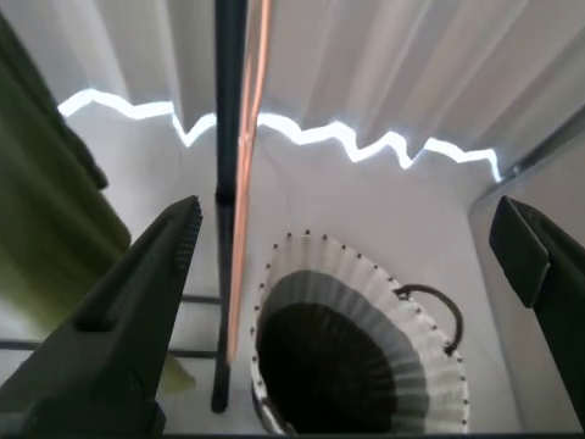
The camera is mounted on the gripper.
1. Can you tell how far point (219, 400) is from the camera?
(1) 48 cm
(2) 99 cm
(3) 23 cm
2
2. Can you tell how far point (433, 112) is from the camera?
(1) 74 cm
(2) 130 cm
2
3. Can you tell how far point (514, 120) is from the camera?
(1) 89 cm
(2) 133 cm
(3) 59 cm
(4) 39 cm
2
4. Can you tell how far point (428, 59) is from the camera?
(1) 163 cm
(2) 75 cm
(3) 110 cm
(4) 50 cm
3
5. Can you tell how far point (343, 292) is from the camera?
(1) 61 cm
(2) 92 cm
2
